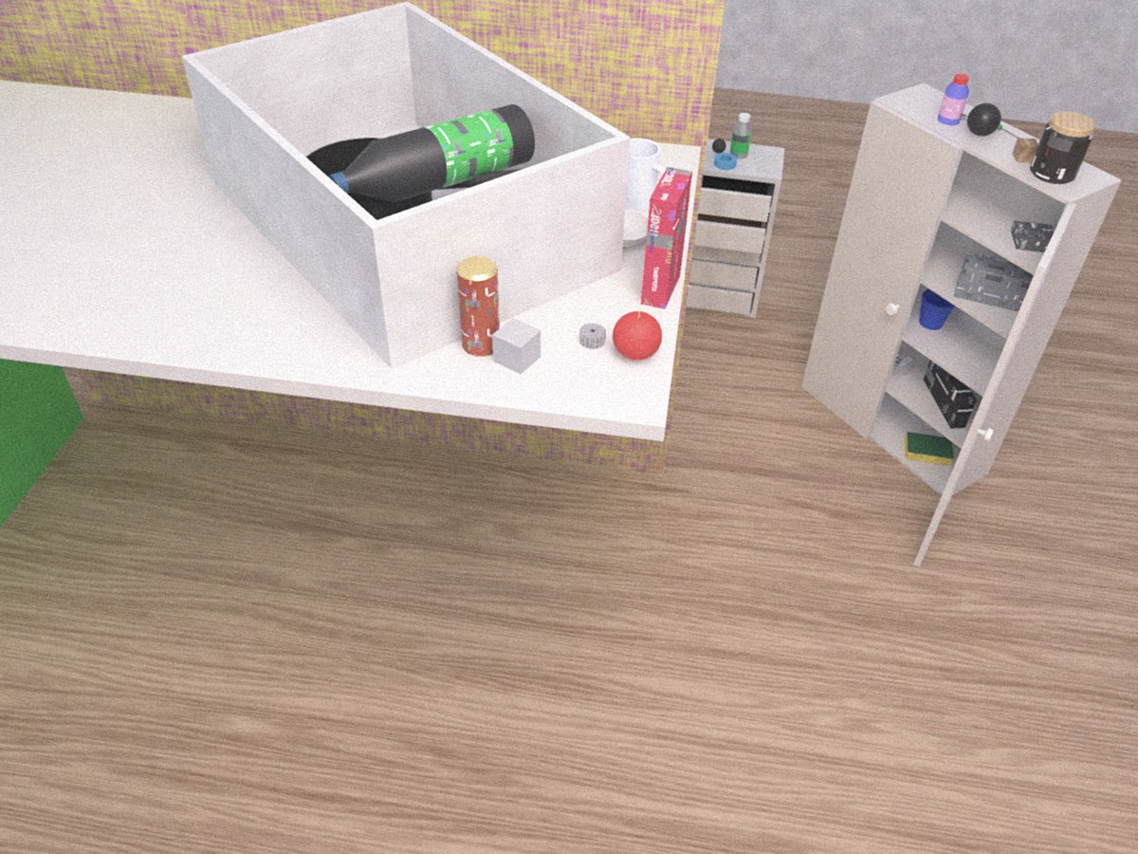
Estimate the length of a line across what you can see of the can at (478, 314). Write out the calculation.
Physical size: about 13.7 cm
Edge pixels: (476, 256), (481, 355)
Apparent size = sqrt((481 - 476)^2 + (355 - 256)^2) = 99 px
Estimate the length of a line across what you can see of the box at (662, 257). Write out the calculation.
Physical size: about 19.6 cm
Edge pixels: (656, 307), (673, 168)
Apparent size = sqrt((673 - 656)^2 + (307 - 168)^2) = 140 px
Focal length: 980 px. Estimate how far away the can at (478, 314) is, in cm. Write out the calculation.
Distance = focal length * physical size / apparent size = 980 * 13.7 / 99 = 135.6 cm
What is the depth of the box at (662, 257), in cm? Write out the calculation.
Distance = focal length * physical size / apparent size = 980 * 19.6 / 140 = 137.2 cm
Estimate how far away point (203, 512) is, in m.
2.38
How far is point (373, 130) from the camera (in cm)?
178.1
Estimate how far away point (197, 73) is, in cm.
148.4
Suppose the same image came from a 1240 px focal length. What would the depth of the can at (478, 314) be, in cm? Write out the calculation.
Distance = focal length * physical size / apparent size = 1240 * 13.7 / 99 = 171.6 cm
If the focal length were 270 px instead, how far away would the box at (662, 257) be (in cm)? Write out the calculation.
Distance = focal length * physical size / apparent size = 270 * 19.6 / 140 = 37.8 cm
